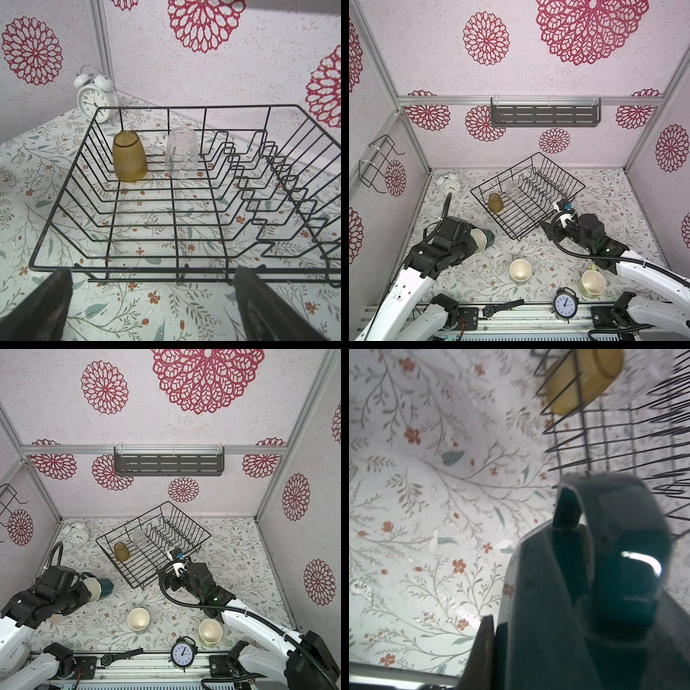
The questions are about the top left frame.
The tumbler at (129, 157) — depth?
37.4 cm

the tumbler at (129, 157) how wide
6.5 cm

